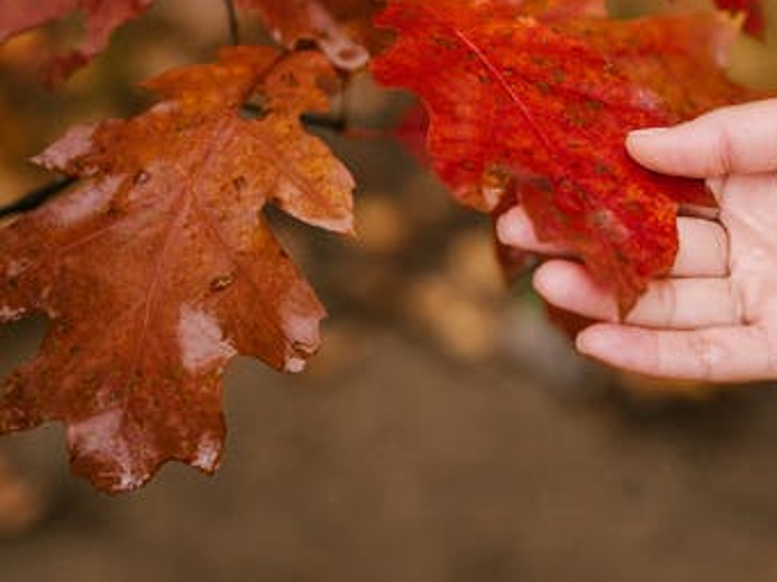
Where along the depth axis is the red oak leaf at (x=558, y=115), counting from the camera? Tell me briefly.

The red oak leaf at (x=558, y=115) appears at a camera distance of 58.8 cm.

